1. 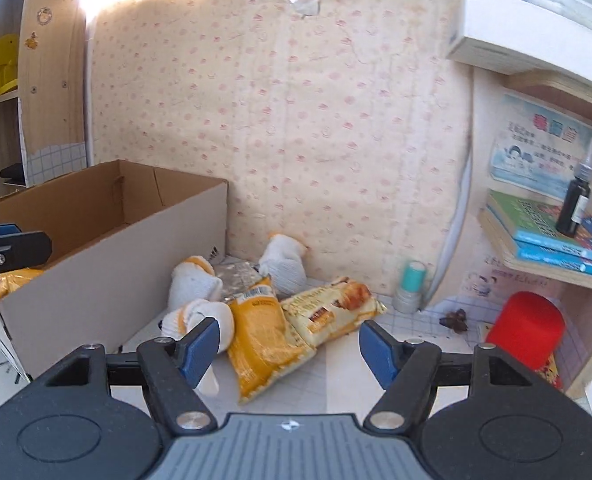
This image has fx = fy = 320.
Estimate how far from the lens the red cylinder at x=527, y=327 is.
9.7 inches
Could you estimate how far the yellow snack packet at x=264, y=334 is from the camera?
10.9 inches
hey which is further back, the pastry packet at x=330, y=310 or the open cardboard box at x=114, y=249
The pastry packet
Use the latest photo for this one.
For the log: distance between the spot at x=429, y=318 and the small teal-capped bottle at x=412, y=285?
2.1 inches
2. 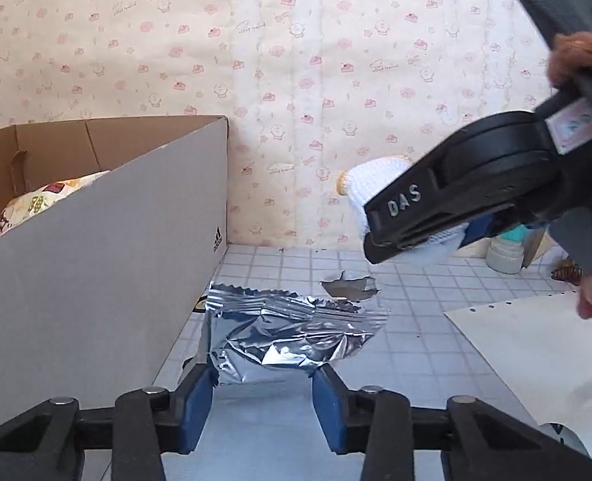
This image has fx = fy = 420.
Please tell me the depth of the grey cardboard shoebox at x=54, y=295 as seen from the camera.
4.6 inches
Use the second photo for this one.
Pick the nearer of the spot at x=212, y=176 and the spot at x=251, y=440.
The spot at x=251, y=440
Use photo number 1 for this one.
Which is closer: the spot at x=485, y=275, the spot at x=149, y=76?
The spot at x=485, y=275
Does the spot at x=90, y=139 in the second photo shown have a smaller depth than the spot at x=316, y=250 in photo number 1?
Yes
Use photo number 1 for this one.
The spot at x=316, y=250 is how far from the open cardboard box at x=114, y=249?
10.1 inches
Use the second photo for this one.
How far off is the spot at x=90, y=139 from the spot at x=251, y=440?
11.3 inches
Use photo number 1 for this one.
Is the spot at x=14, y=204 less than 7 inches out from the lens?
No
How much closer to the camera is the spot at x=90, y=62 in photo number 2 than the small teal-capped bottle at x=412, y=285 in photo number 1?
2.9 inches
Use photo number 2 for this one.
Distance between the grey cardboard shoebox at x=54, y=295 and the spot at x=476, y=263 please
14.0 inches
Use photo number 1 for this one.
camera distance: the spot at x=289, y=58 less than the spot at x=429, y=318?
Yes
